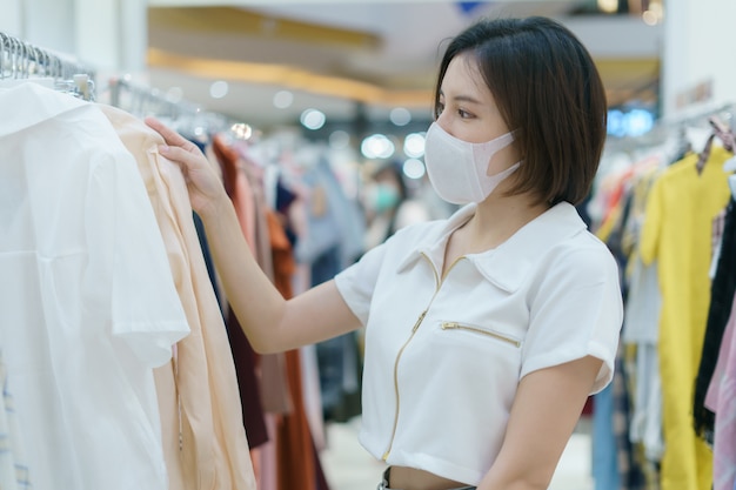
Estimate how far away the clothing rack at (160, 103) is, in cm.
241.2
